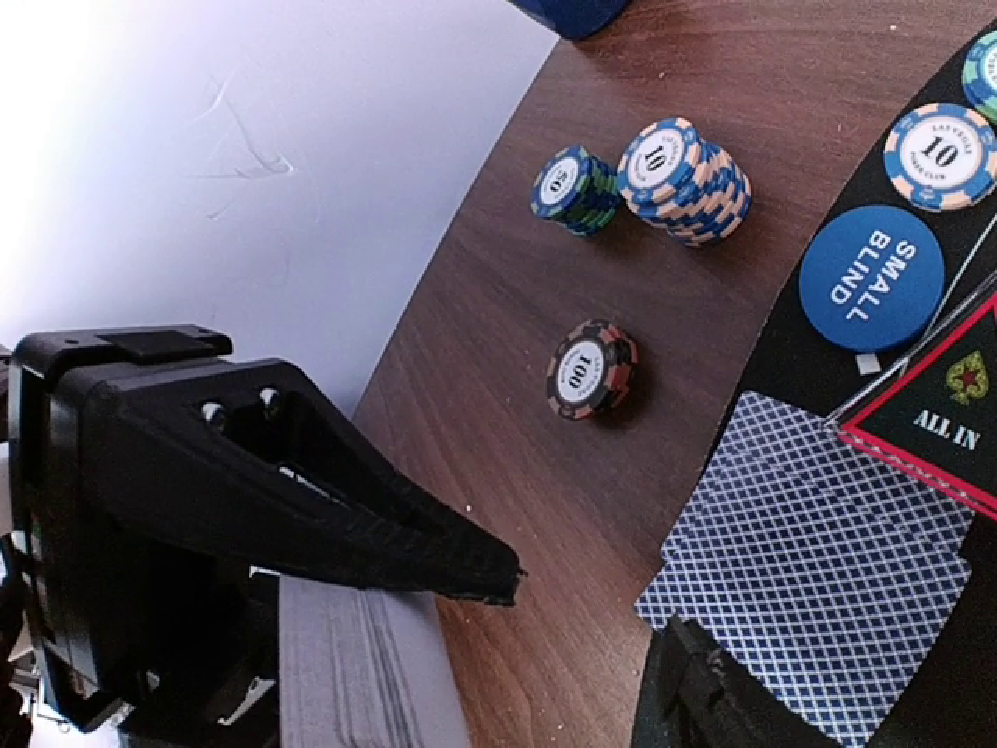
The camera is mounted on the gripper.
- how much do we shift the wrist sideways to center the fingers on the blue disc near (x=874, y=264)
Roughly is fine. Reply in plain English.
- I'd say 11 centimeters to the right.
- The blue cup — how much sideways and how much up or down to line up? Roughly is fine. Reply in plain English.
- Adjust 5 centimeters to the right and 18 centimeters up.
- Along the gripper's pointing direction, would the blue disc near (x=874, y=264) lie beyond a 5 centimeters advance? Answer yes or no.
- Yes
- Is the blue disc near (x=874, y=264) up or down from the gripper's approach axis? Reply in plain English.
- For pointing at the blue disc near (x=874, y=264), the required vertical shift in the end effector's frame is up.
